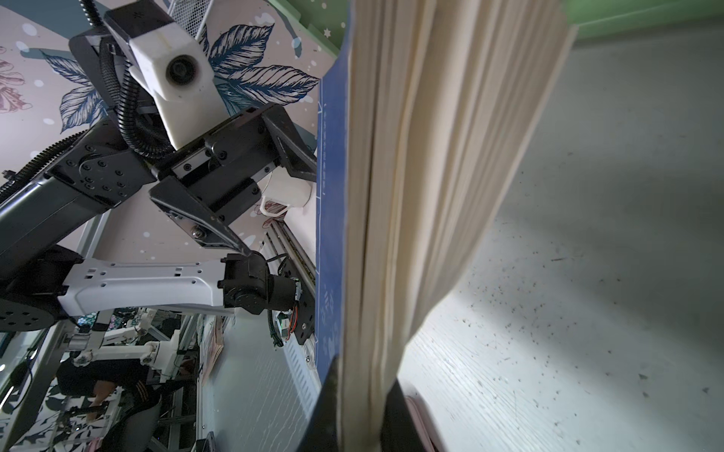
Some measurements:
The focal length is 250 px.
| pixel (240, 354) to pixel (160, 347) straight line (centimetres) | 76.1 |
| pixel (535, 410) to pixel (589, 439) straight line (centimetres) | 3.3 |
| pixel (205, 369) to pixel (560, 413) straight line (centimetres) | 92.5 |
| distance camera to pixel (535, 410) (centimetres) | 20.5 |
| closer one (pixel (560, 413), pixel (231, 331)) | pixel (560, 413) |
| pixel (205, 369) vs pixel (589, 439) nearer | pixel (589, 439) |
